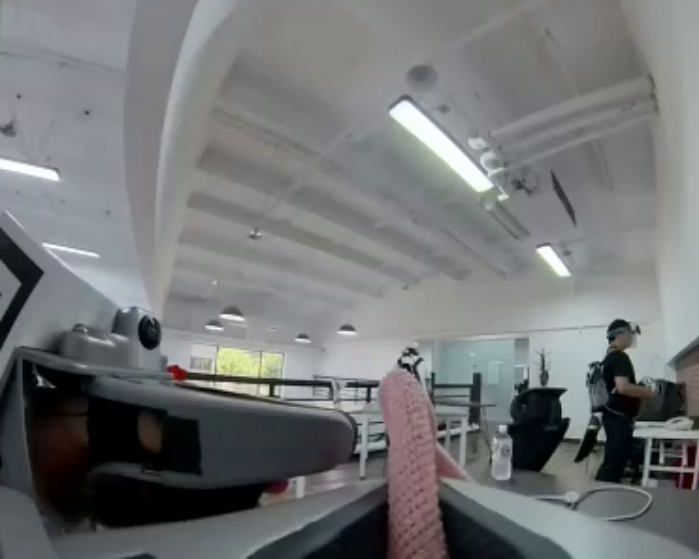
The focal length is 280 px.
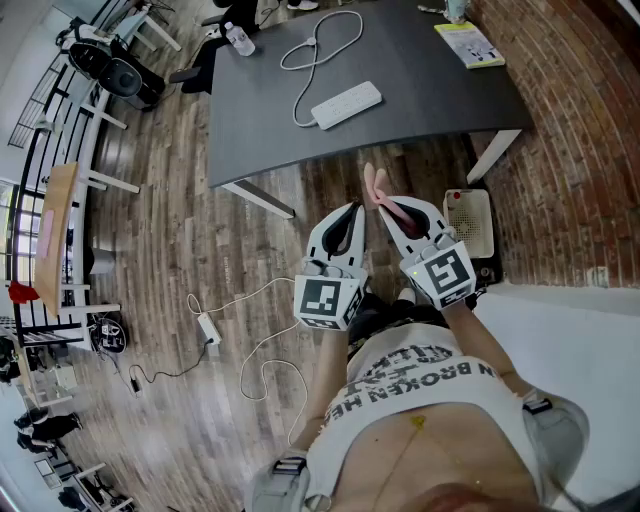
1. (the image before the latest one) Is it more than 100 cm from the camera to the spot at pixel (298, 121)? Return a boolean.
true
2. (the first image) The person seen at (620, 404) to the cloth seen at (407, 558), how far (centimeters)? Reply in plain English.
Straight-line distance, the person seen at (620, 404) to the cloth seen at (407, 558): 273 cm.
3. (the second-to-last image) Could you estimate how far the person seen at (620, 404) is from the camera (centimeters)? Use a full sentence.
The range from the camera to the person seen at (620, 404) is 148 cm.
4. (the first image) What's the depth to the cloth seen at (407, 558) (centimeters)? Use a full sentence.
In camera coordinates, the cloth seen at (407, 558) has a depth of 6 cm.
